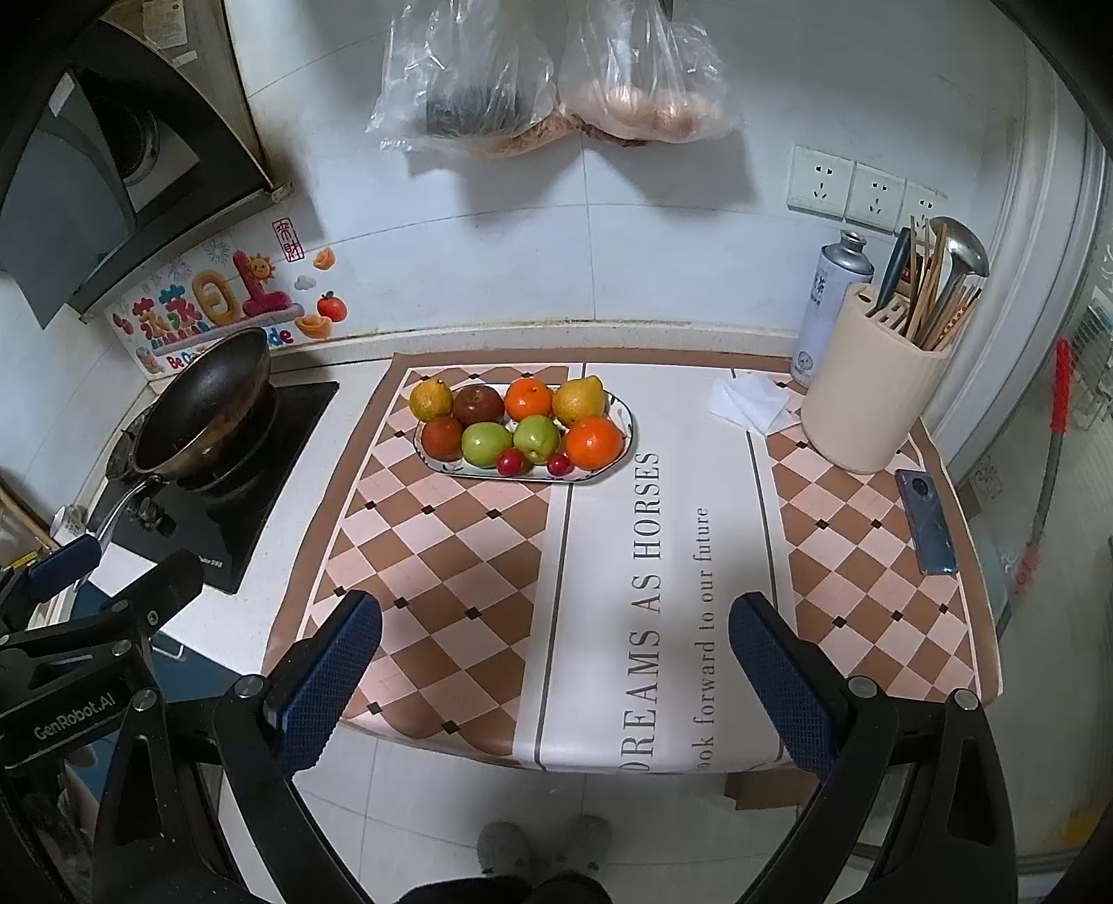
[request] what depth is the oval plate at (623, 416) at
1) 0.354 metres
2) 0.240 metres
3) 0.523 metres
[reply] 3
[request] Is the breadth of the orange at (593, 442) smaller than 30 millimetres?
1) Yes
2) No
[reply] 2
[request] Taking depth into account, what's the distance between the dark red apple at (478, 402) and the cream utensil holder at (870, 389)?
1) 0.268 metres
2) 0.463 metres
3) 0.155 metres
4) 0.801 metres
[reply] 2
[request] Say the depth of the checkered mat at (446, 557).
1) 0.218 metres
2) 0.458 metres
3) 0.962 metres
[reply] 2
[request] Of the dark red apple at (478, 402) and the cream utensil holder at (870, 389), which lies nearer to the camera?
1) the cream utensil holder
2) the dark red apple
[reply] 1
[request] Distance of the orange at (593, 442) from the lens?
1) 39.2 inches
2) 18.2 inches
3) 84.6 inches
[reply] 2
